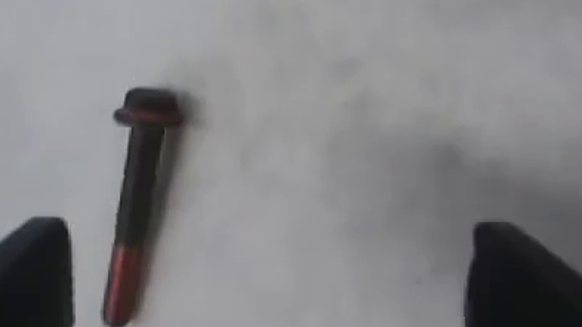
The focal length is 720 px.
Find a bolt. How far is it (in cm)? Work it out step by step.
Position in the image: (135, 207)
Opposite edges: (103, 296), (155, 89)
Size in the image = sqrt((155 - 103)^2 + (296 - 89)^2) = 213 px
Physical size ≈ 6.9 cm
Distance from the camera = focal length * physical size / size in the image = 720 * 6.9 / 213 = 23.3 cm
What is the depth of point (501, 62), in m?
0.184
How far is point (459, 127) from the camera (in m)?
0.189
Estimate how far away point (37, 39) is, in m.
0.254
